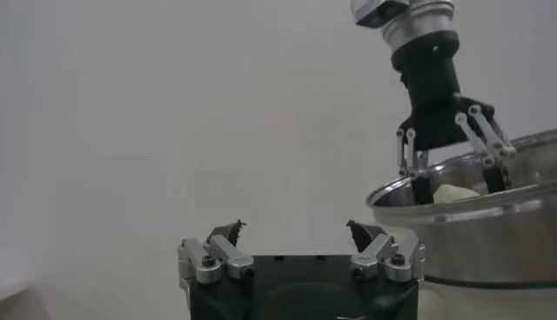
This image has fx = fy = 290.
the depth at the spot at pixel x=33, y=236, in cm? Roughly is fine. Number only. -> 58
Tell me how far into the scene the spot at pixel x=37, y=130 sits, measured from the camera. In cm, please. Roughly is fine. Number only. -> 58
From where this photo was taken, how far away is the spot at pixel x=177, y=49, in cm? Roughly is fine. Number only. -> 58
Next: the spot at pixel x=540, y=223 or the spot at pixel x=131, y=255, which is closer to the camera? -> spot at pixel x=540, y=223
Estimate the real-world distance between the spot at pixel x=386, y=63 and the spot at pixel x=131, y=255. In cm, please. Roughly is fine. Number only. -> 66
